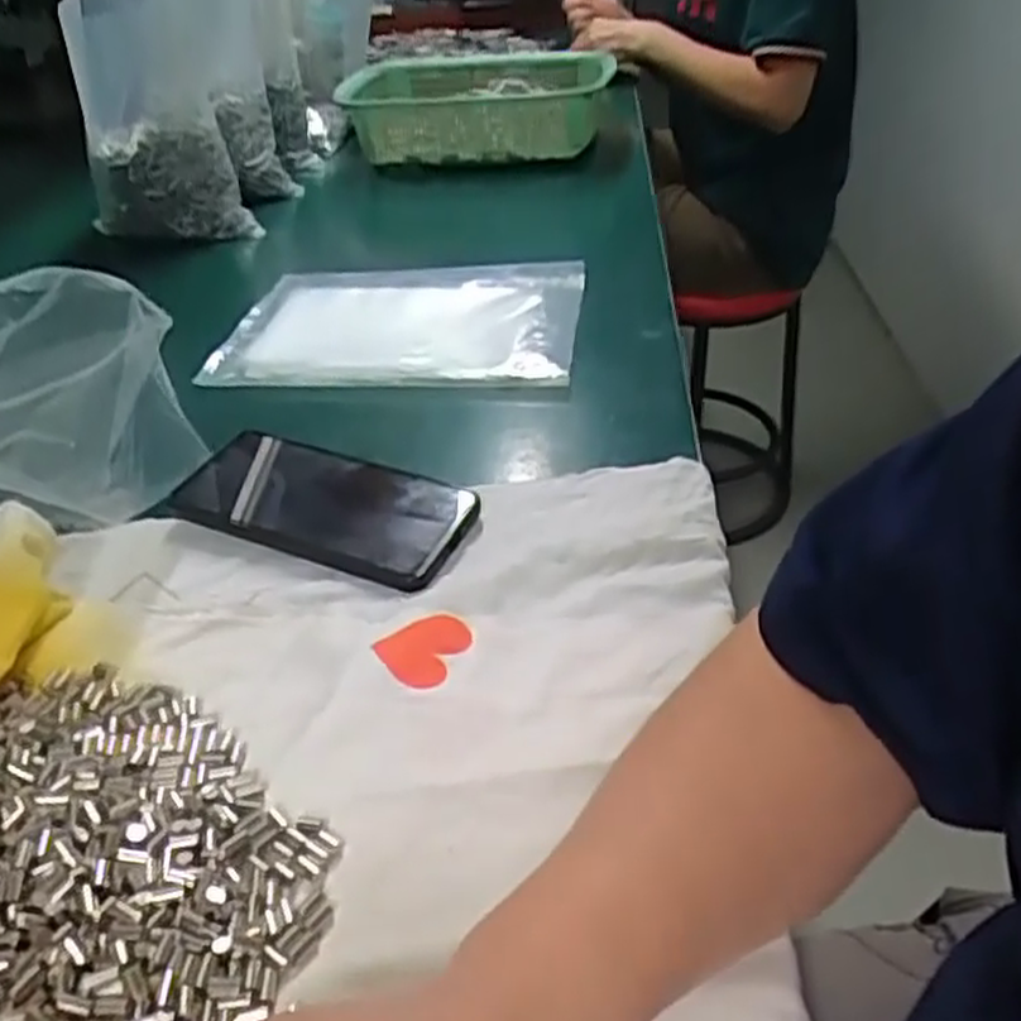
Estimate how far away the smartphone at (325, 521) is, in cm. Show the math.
Edge pixels: (197, 470), (457, 547)
Actual size across the line of sight ≈ 15.0 cm
Apparent size = √((457 − 197)² + (547 − 470)²) = 271 px
Focal length ≈ 950 px
Depth = focal length × actual size / apparent size = 950 × 15.0 / 271 = 52.6 cm
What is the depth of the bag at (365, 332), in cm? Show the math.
Edge pixels: (236, 325), (577, 323)
Actual size across the line of sight ≈ 25.6 cm
Apparent size = √((577 − 236)² + (325 − 323)²) = 341 px
Depth = focal length × actual size / apparent size = 950 × 25.6 / 341 = 71.3 cm
